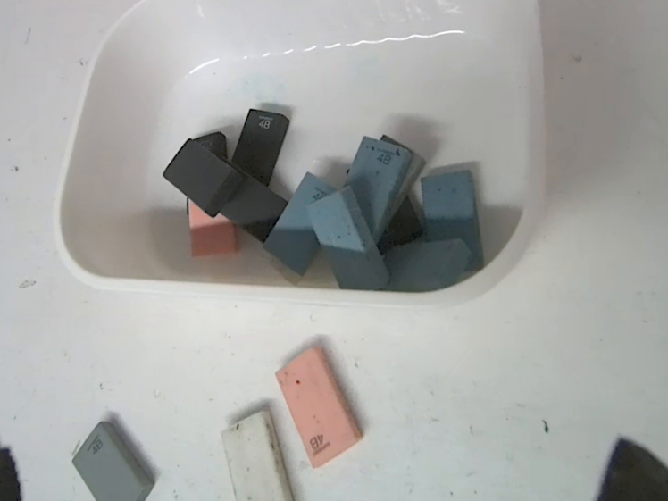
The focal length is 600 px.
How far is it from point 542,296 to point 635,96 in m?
0.10

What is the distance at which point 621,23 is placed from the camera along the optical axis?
29.6 cm

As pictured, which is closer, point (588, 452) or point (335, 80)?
point (588, 452)

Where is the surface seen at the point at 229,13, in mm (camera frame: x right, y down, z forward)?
(-62, -130, 333)

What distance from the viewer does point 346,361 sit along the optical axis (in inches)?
12.21

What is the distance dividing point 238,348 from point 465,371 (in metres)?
0.12

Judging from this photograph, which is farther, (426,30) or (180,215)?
(180,215)

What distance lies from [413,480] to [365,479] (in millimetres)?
22

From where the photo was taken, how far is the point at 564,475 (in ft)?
0.89

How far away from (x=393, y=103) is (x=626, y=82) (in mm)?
115

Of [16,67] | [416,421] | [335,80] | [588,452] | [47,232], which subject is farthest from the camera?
[16,67]

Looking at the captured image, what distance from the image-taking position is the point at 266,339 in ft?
1.07

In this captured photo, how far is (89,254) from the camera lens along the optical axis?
12.28 inches

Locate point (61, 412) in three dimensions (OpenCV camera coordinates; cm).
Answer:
(-16.0, 8.4, 36.3)

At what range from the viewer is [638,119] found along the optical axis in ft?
0.94

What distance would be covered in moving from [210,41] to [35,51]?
0.614 ft

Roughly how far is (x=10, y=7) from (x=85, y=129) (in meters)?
0.24

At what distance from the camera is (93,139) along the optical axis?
12.99 inches

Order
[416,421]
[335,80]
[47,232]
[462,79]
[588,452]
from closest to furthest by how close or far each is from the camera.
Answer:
1. [588,452]
2. [416,421]
3. [462,79]
4. [335,80]
5. [47,232]

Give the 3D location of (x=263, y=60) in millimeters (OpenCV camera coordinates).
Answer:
(-44, -112, 361)

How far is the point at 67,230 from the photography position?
310 millimetres

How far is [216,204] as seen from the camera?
304 mm
